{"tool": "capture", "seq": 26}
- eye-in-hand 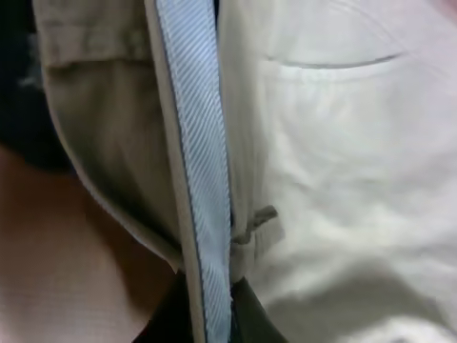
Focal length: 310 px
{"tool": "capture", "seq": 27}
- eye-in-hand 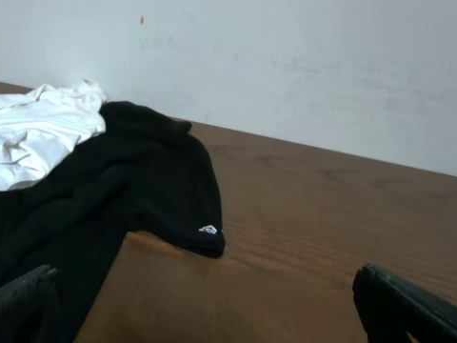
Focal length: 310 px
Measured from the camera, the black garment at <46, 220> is 0.292 m away.
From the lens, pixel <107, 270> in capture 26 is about 0.130 m away.
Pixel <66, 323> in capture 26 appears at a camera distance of 0.121 m.
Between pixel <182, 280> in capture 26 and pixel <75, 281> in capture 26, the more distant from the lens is pixel <75, 281> in capture 26.
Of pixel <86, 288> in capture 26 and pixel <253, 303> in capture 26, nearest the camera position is pixel <253, 303> in capture 26.
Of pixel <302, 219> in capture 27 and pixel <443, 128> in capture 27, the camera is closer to pixel <302, 219> in capture 27.
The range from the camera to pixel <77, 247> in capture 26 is 0.124 m.
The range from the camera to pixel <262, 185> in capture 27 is 0.465 m.
